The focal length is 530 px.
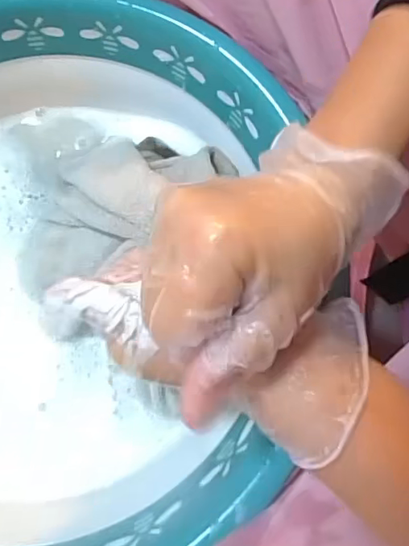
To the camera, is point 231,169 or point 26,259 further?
point 26,259

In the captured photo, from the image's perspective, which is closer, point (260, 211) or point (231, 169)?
point (260, 211)

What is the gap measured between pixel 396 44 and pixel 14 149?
31.6cm

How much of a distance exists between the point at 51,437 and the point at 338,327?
223mm

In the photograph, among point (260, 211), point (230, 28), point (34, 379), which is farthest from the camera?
point (34, 379)

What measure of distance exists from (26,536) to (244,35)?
35.2 cm

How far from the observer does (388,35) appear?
0.241 meters

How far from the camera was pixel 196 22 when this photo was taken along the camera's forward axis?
34.4 cm

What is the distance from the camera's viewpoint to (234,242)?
0.197m

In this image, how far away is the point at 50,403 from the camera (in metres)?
0.394

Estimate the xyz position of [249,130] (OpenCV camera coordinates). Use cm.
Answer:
(3.2, -10.1, 36.3)

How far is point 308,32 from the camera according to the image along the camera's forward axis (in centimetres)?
31.4

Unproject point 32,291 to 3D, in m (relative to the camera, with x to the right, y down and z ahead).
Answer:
(-0.126, 0.011, 0.407)

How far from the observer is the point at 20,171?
16.87 inches

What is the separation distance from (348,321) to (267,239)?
0.085 metres

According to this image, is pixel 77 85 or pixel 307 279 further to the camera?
pixel 77 85

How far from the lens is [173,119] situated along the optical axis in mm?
427

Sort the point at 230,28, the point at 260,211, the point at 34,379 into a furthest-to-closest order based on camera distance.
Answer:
the point at 34,379 → the point at 230,28 → the point at 260,211

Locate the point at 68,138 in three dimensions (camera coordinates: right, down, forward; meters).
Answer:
(-0.116, -0.115, 0.440)

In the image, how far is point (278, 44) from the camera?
34.5 centimetres

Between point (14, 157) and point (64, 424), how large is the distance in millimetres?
206

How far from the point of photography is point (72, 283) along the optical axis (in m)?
0.282

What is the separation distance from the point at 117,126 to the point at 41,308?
0.161 meters
